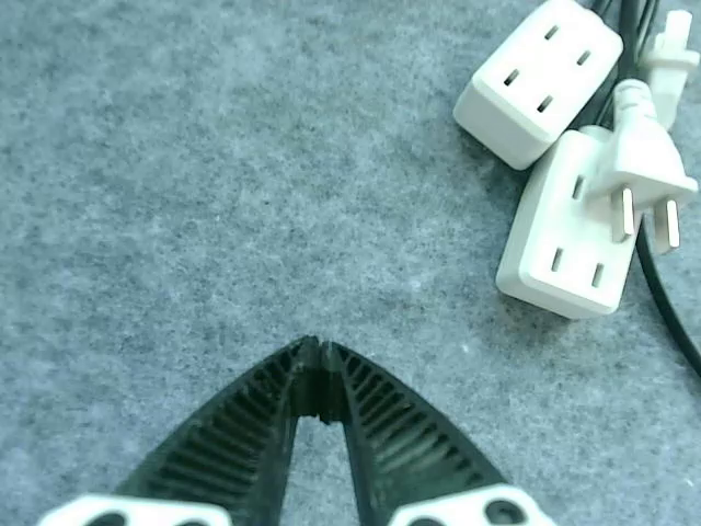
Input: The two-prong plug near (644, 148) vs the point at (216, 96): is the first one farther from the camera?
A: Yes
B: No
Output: B
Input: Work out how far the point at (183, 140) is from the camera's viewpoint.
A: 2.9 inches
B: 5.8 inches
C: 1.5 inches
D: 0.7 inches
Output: B
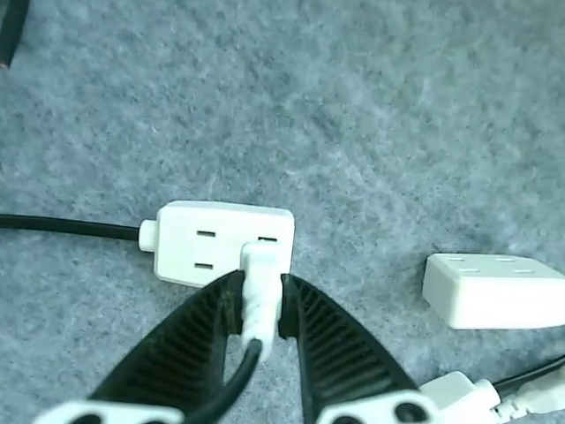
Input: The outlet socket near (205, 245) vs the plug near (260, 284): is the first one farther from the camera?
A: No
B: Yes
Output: B
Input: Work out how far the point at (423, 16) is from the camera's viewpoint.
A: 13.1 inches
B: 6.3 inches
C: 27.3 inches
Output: B
